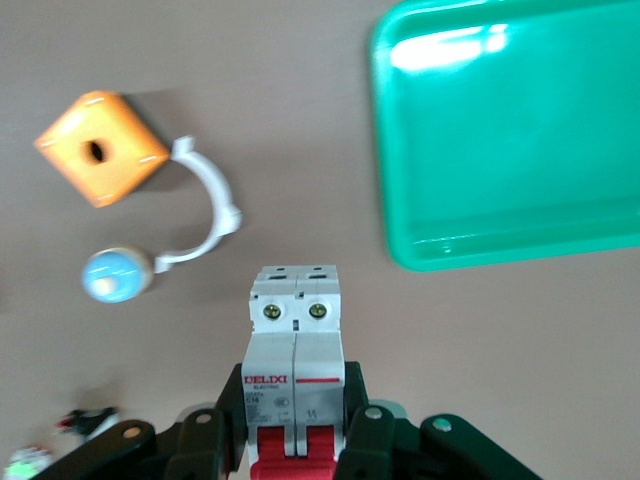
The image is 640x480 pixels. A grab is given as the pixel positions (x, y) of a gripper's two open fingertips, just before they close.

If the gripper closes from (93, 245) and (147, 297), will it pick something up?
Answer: Yes

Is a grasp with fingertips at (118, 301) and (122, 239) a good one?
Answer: Yes

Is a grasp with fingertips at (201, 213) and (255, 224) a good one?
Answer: Yes

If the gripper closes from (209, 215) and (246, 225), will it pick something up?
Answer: Yes

